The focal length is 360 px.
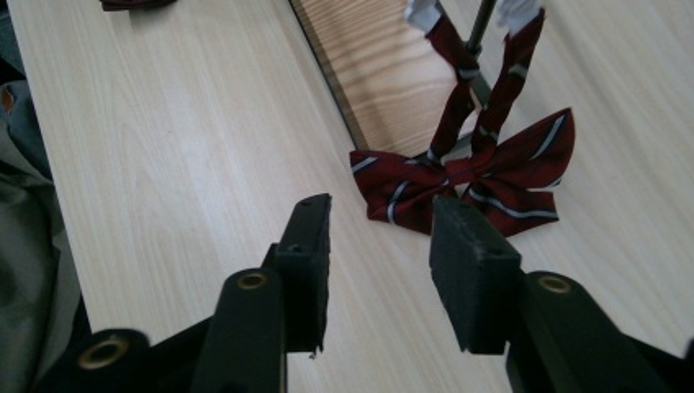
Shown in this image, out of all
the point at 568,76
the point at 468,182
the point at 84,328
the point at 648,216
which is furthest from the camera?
the point at 84,328

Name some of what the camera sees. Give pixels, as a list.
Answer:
- striped bow tie [460, 171]

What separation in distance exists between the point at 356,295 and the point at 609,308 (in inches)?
6.69

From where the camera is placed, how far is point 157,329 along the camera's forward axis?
0.837 ft

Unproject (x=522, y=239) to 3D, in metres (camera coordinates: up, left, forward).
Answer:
(-0.031, -0.123, 0.248)

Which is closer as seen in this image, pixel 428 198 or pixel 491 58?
pixel 428 198

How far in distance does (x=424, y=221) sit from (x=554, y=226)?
9.2 cm

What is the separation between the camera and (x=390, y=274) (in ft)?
0.82

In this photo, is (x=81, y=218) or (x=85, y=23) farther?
(x=85, y=23)

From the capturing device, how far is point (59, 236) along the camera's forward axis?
338 mm

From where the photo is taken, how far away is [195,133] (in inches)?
11.03

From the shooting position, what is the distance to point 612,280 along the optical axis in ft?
0.78

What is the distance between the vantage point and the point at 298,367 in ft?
0.80

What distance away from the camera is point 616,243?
0.795ft

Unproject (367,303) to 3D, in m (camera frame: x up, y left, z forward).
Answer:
(-0.075, -0.015, 0.248)

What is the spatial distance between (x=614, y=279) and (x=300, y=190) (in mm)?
225

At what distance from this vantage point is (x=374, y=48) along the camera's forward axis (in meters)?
0.27
